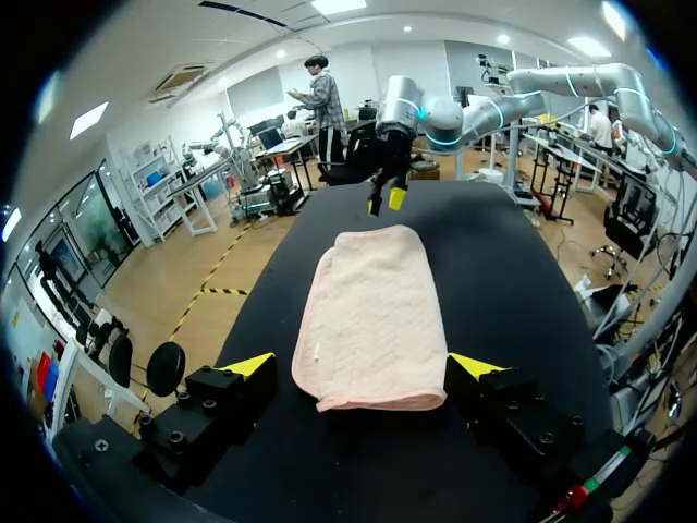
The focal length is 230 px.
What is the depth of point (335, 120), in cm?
194.7
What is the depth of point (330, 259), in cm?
46.2
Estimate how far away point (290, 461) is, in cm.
20.5
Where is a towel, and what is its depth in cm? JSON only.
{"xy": [376, 320], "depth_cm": 33.8}
